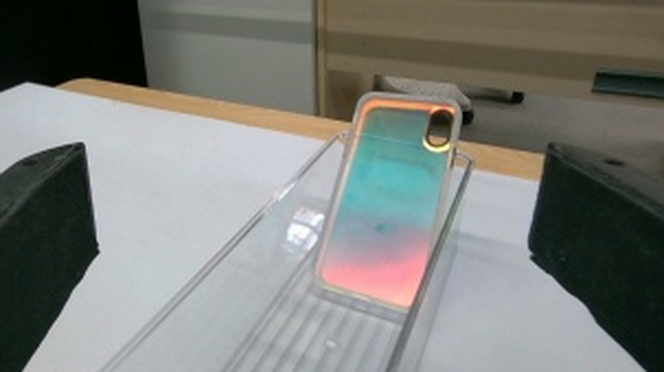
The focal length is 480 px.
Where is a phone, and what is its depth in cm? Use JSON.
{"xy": [386, 213], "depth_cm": 32.0}
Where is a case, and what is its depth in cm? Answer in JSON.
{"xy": [250, 333], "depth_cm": 28.4}
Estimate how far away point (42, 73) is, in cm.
167.9
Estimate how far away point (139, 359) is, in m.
0.200
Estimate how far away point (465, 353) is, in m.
0.262
